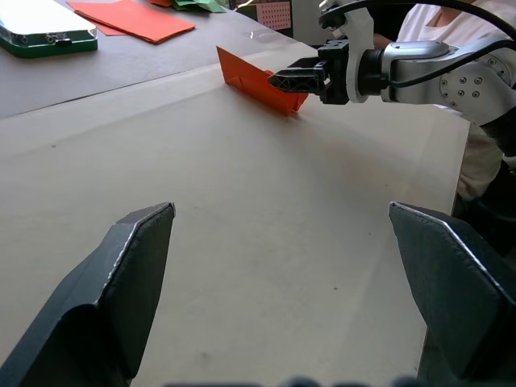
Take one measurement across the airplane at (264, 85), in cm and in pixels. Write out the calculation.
Actual size ≈ 12.6 cm
Opposite edges: (219, 61), (301, 106)
Apparent size = √((301 − 219)² + (106 − 61)²) = 94 px
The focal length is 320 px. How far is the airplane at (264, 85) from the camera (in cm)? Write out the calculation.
Distance = focal length × actual size / apparent size = 320 × 12.6 / 94 = 42.9 cm
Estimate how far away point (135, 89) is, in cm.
38.0
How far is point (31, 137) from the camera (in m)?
0.281
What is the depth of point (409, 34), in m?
0.822
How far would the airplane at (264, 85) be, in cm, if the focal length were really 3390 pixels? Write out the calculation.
Distance = focal length × actual size / apparent size = 3390 × 12.6 / 94 = 454.4 cm
